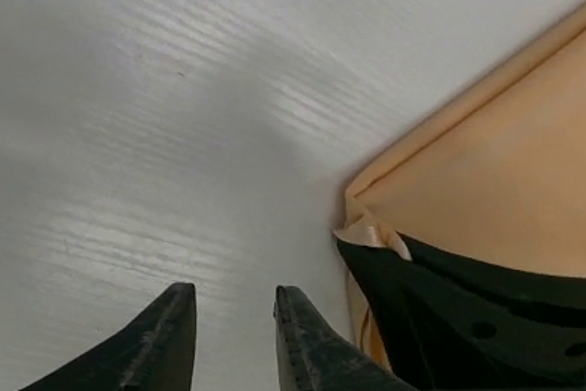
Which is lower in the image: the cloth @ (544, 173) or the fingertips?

The fingertips are lower in the image.

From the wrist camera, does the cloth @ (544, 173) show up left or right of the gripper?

Right, that's it.

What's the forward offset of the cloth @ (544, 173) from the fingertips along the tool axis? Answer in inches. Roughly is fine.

Estimated 5 in.

